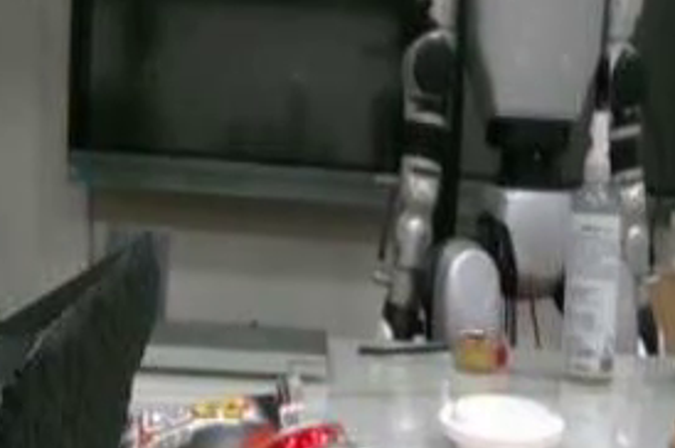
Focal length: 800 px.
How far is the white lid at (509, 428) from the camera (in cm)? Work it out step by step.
Actual size ≈ 8.7 cm
Edge pixels: (442, 428), (562, 428)
Apparent size = 562 - 442 = 120 px
Depth = focal length * actual size / apparent size = 800 * 8.7 / 120 = 58.0 cm
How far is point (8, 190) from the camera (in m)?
2.540
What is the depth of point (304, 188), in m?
2.419
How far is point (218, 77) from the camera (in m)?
2.423
